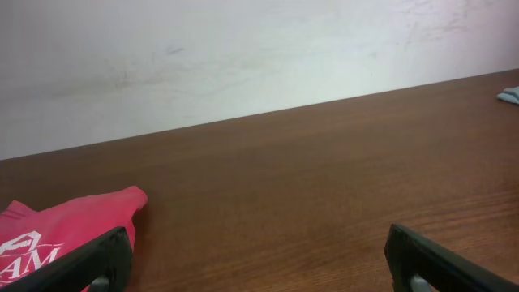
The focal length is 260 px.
Quick one: is the fabric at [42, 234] leftward of the tool tip?
A) No
B) Yes
B
Forward gap along the gripper's axis between gripper tips and the fabric?
A) 23.3 centimeters
B) 14.5 centimeters
B
